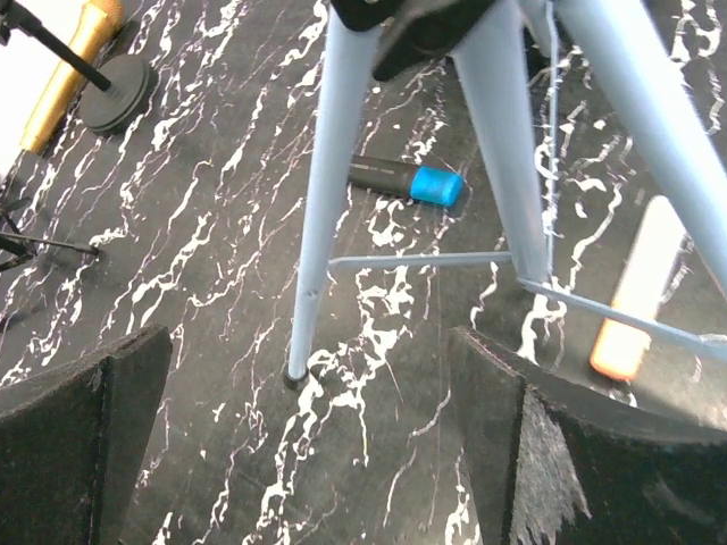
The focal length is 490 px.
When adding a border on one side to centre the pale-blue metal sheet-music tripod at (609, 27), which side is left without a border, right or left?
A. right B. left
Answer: B. left
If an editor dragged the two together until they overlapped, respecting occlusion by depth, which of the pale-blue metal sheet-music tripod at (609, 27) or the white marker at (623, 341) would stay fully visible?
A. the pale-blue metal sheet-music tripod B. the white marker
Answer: A. the pale-blue metal sheet-music tripod
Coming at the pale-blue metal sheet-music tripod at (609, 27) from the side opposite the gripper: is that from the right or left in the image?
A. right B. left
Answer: A. right
